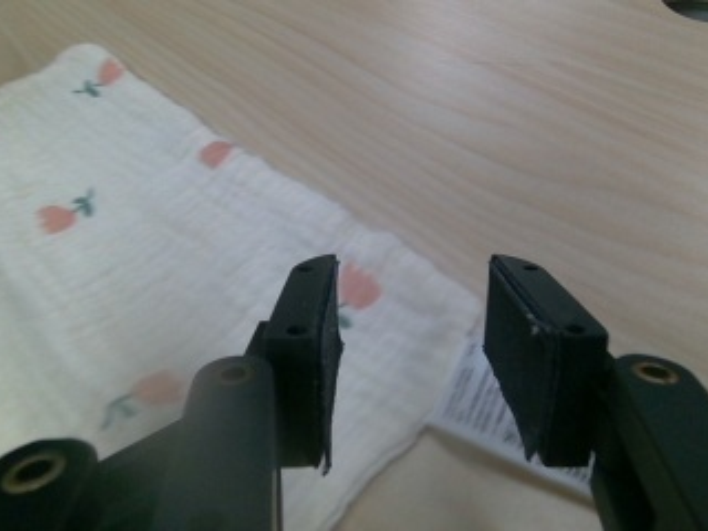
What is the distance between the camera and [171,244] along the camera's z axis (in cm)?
19.5

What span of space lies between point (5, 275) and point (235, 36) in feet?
0.541

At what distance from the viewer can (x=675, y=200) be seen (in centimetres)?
17.5

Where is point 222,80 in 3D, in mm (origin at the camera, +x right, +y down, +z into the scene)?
(-67, -94, 246)

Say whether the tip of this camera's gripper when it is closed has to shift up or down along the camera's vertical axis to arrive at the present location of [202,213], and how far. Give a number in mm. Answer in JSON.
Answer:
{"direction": "up", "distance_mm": 28}

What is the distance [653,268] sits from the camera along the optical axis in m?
0.162

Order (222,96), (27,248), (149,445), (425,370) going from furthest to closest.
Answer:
(222,96)
(27,248)
(425,370)
(149,445)

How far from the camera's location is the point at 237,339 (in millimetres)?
169

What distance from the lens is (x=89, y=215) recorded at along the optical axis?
209 millimetres

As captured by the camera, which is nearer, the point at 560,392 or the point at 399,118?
the point at 560,392

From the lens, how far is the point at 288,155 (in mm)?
212

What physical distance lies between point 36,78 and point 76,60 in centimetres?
2.3

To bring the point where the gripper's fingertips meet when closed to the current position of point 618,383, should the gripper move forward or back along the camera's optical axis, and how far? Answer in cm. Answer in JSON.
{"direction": "back", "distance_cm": 4.7}

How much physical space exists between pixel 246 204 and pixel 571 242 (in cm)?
12.8

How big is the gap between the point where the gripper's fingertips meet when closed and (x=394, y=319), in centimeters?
5.5

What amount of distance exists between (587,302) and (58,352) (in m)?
0.185

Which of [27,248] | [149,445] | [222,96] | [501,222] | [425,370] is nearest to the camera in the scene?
[149,445]

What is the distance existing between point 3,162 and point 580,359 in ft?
0.878

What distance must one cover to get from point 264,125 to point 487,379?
151mm

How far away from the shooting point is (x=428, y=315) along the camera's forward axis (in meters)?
0.165

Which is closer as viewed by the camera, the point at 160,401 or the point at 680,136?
the point at 160,401

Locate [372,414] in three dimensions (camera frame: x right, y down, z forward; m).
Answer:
(0.006, 0.046, 0.149)

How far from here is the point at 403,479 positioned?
13.9cm

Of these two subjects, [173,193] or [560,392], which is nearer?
[560,392]

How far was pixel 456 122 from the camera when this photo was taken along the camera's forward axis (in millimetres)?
210

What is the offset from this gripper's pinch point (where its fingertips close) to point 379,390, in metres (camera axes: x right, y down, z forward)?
(-0.005, 0.033, 0.041)

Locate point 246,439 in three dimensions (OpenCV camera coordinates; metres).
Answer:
(-0.012, 0.020, 0.057)
